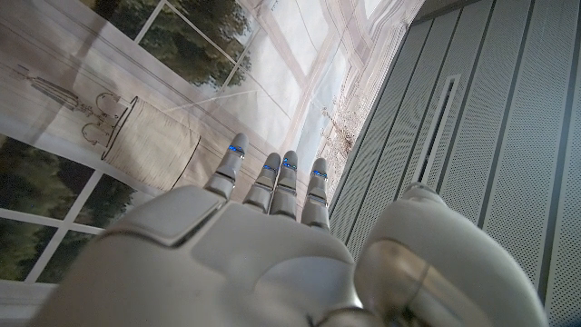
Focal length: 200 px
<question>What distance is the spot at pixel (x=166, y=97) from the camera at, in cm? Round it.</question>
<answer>Approx. 34 cm.</answer>
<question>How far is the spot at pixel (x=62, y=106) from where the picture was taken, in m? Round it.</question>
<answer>Approx. 0.28 m.</answer>
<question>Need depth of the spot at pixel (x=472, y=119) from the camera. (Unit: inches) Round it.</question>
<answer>Approx. 47 in.</answer>
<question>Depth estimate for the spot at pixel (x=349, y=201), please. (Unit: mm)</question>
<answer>Approx. 1440 mm.</answer>
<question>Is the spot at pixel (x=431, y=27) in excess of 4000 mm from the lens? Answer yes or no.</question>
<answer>No.</answer>
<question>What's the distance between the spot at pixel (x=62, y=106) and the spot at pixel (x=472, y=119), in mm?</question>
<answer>Approx. 1664 mm.</answer>
